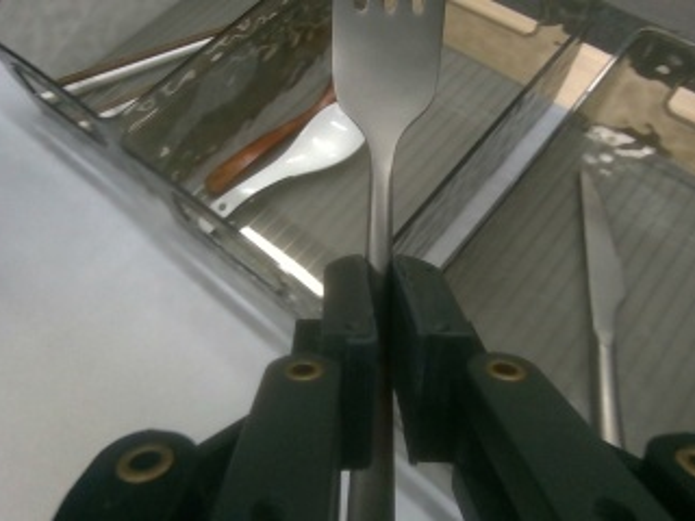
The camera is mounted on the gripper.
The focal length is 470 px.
Quick one: depth of the knife at pixel x=602, y=283?
a) 141 millimetres
b) 550 millimetres
c) 279 millimetres
d) 72 millimetres
-> c
Quick one: depth of point x=127, y=100?
a) 3292 millimetres
b) 758 millimetres
c) 1579 millimetres
d) 363 millimetres
-> d
Quick one: depth of point x=596, y=31?
a) 165 millimetres
b) 93 millimetres
c) 296 millimetres
d) 528 millimetres
-> c
Quick one: depth of point x=87, y=118?
a) 276 millimetres
b) 149 millimetres
-> a
Quick one: depth of point x=392, y=64?
a) 95 millimetres
b) 234 millimetres
c) 149 millimetres
d) 60 millimetres
-> a
Quick one: depth of point x=389, y=126?
a) 62 millimetres
b) 95 millimetres
-> b
Camera-to-point x=218, y=135 range?
a) 323 millimetres
b) 2654 millimetres
c) 1315 millimetres
d) 651 millimetres
-> a
